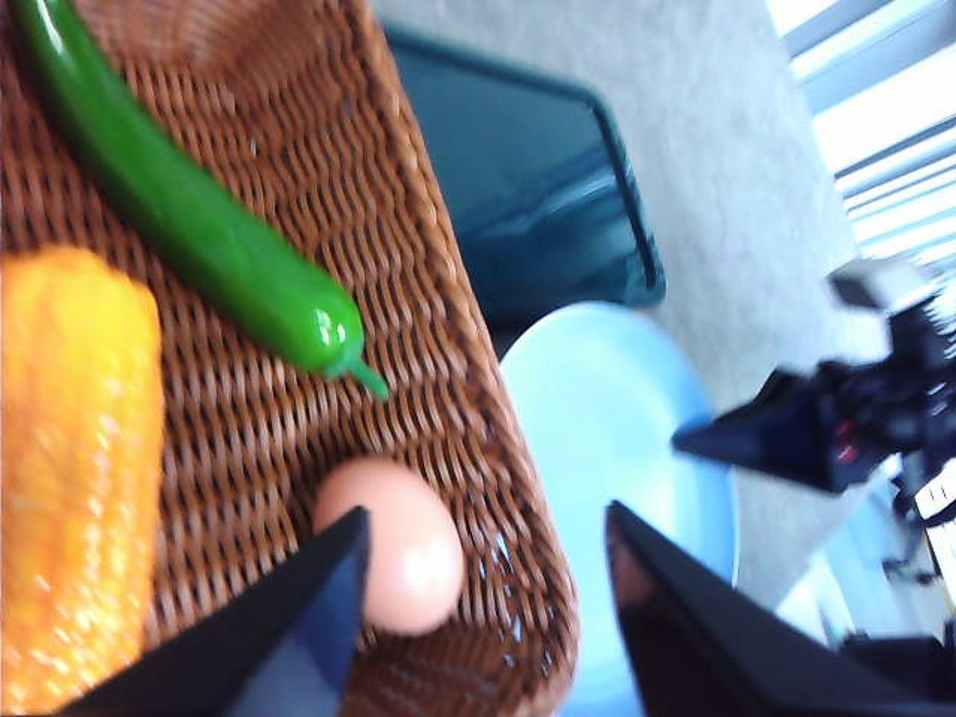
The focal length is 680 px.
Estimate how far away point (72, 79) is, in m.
0.197
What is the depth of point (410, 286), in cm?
24.8
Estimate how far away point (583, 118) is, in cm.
47.1
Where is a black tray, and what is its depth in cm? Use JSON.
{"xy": [523, 179], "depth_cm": 39.7}
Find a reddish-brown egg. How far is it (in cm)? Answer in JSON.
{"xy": [392, 545], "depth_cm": 21.1}
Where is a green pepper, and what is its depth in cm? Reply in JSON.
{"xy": [196, 224], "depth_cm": 21.0}
